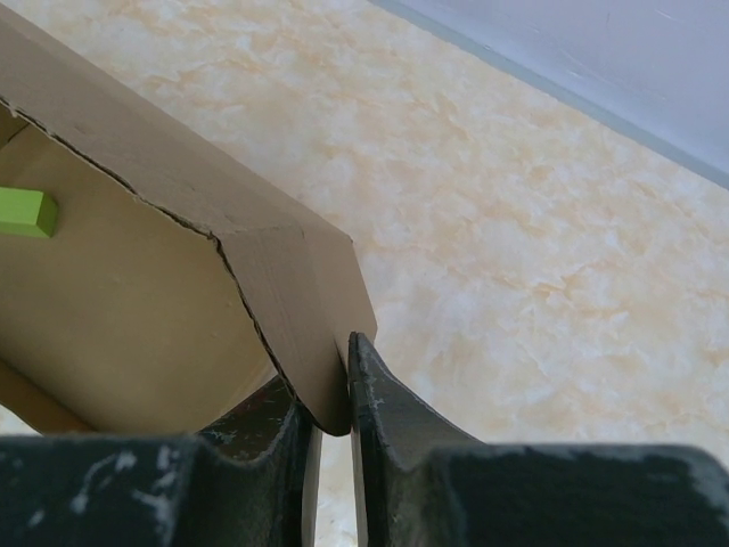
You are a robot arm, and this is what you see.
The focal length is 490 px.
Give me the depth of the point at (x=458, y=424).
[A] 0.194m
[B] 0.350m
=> B
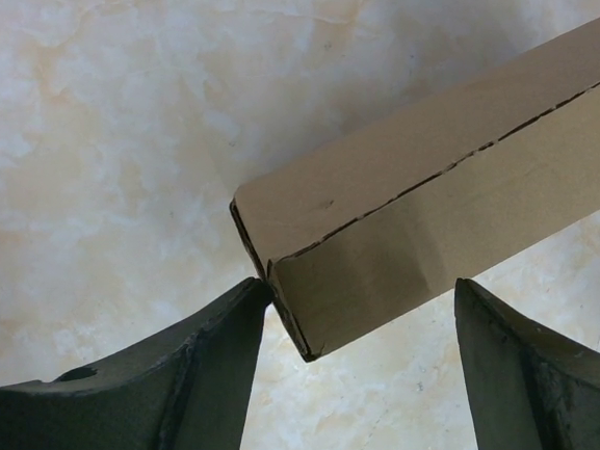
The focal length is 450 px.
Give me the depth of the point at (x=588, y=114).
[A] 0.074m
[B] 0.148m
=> B
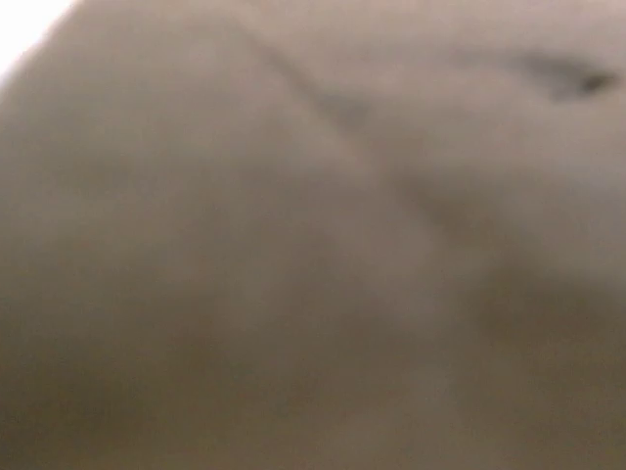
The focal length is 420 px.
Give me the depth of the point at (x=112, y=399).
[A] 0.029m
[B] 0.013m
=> A
